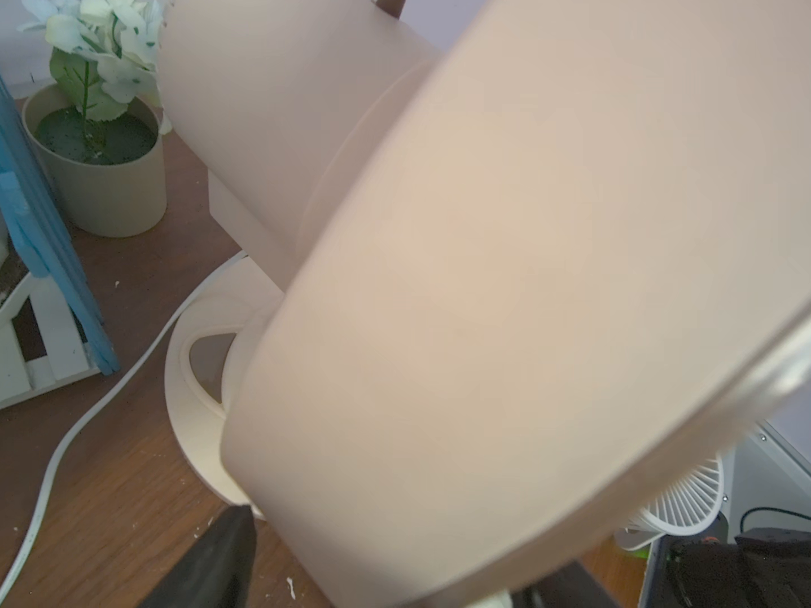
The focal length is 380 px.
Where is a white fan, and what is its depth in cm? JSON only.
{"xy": [685, 507], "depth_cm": 28.5}
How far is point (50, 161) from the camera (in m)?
0.259
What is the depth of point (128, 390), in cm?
26.0
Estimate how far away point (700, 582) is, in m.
0.314
